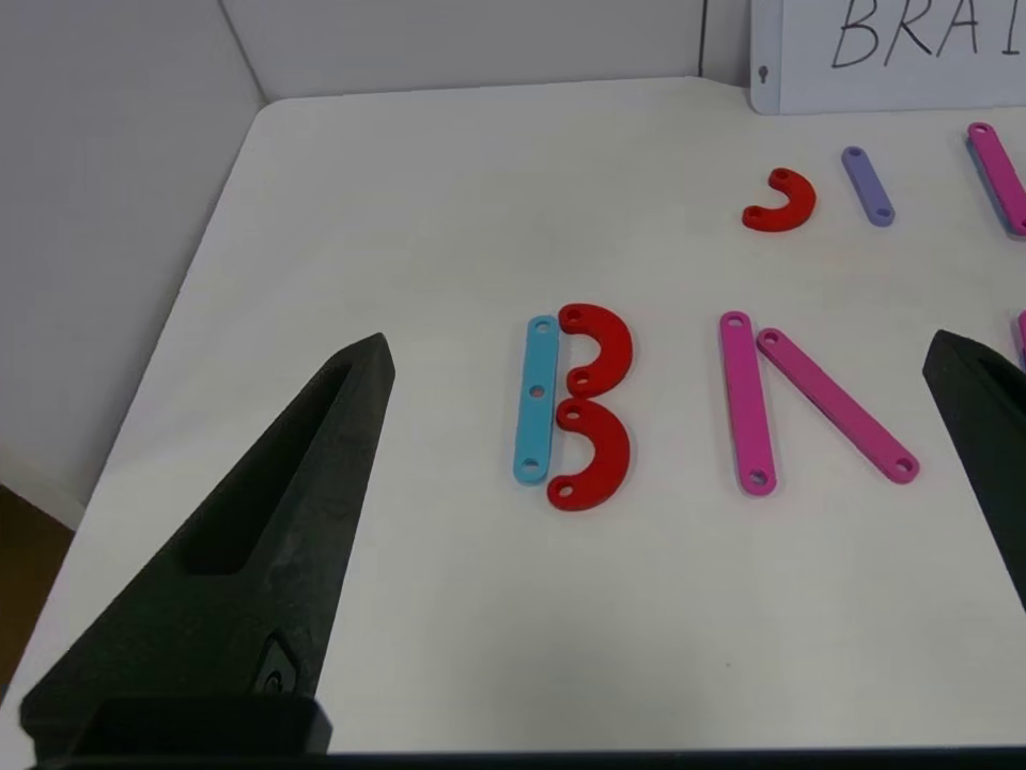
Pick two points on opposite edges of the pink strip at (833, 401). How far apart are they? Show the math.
Physical size ~ 12.3 cm
Opposite edges: (762, 331), (912, 478)
Size in pixels = sqrt((912 - 762)**2 + (478 - 331)**2) = 210 px
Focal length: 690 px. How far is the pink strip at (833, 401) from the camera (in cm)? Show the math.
Depth = focal length * physical size / size in pixels = 690 * 12.3 / 210 = 40.4 cm
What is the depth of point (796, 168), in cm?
52.0
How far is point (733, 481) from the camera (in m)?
0.378
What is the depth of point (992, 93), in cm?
54.6
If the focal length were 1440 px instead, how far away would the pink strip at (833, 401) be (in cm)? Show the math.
Depth = focal length * physical size / size in pixels = 1440 * 12.3 / 210 = 84.3 cm
